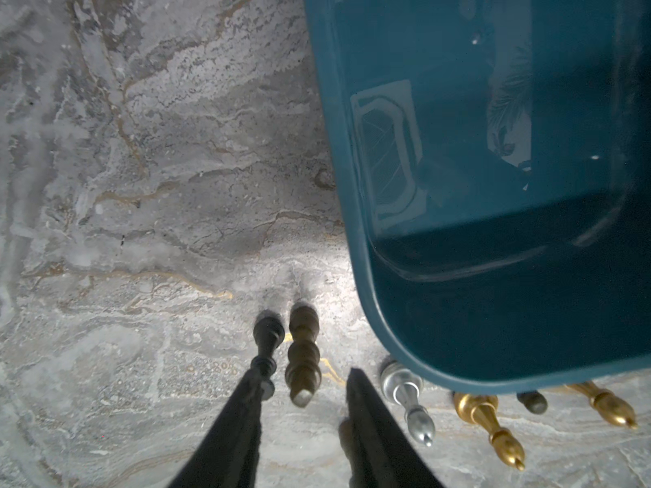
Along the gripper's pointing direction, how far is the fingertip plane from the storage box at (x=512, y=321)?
Still 2.5 centimeters.

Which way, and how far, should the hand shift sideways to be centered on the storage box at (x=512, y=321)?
About 8.7 centimeters to the right, I think.

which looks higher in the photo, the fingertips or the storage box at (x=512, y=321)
In the photo, the storage box at (x=512, y=321) appears higher than the fingertips.

